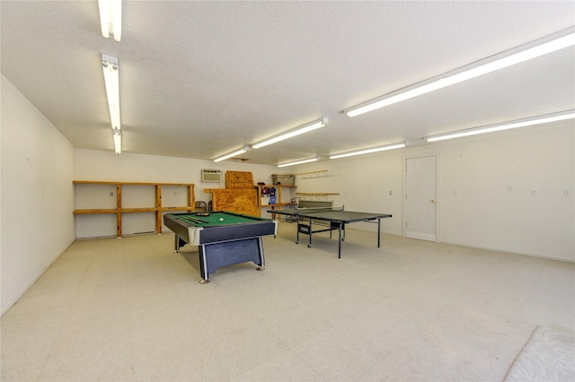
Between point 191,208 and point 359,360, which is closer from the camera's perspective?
point 359,360

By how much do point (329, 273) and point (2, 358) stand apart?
132 inches

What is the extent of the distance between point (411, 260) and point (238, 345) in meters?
3.56

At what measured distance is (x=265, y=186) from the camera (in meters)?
9.11

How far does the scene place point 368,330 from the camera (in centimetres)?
209

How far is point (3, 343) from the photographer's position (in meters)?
1.87

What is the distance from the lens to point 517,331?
208 cm

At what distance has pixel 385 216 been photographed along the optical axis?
495cm

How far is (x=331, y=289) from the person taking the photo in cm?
299

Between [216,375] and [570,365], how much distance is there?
257cm

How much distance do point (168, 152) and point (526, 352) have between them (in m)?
7.80

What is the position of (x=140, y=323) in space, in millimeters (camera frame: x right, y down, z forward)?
(-1414, 1276, 2197)

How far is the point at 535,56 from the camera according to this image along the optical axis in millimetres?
1900

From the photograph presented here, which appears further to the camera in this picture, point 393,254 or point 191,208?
point 191,208

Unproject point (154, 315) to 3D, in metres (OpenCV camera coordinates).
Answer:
(-1.36, 1.28, 2.35)

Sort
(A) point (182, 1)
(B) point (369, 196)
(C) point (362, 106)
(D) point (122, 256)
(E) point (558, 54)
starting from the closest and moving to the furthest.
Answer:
(A) point (182, 1) < (E) point (558, 54) < (C) point (362, 106) < (D) point (122, 256) < (B) point (369, 196)

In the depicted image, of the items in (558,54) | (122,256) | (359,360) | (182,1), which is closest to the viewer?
(182,1)

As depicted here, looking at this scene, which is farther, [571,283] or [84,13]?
[571,283]

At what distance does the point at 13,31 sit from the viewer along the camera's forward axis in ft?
5.57

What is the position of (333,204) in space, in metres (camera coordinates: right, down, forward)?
(1.73, 0.52, 8.53)

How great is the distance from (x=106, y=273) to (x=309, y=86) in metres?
4.02

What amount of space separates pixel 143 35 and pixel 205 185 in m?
6.69

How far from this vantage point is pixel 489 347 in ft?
6.12
